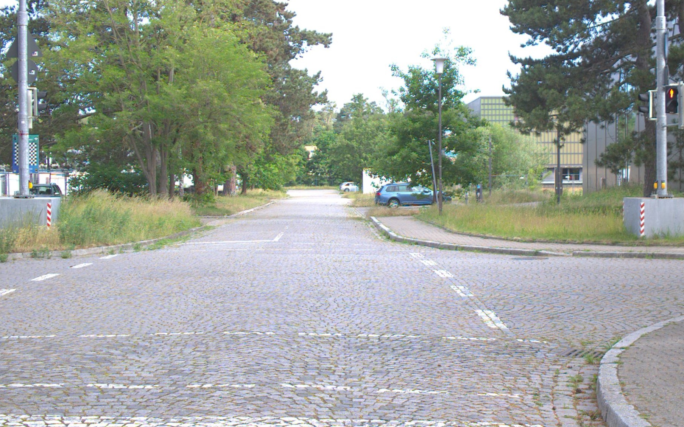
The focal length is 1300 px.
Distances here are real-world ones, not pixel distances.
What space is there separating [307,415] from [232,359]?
248 centimetres

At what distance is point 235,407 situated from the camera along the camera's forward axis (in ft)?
28.9

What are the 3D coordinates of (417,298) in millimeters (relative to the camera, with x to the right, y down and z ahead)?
(944, 1059, 16137)

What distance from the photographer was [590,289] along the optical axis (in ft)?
58.5

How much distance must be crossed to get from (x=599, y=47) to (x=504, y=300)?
27806mm

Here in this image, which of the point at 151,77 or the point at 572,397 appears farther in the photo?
the point at 151,77

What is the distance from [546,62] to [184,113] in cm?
1798

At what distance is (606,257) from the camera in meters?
25.5

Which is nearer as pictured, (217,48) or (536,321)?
(536,321)

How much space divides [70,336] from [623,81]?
109 ft

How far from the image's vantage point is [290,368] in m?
10.5

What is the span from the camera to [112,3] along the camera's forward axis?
63.0 m

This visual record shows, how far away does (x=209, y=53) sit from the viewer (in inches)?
2179

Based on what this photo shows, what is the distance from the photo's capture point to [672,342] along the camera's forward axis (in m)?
11.9

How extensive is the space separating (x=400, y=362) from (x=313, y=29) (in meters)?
60.5

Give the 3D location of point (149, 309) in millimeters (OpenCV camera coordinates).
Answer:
(-2228, 1107, 15051)

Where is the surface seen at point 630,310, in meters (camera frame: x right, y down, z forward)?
(3.40, 1.14, 15.27)

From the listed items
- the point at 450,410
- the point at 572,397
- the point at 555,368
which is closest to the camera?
the point at 450,410

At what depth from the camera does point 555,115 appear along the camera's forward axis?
139 ft

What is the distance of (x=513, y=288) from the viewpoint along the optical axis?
58.1ft

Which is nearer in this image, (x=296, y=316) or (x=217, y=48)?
(x=296, y=316)

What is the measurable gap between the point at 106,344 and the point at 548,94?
34.0m

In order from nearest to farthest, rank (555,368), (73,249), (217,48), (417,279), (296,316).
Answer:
(555,368) < (296,316) < (417,279) < (73,249) < (217,48)
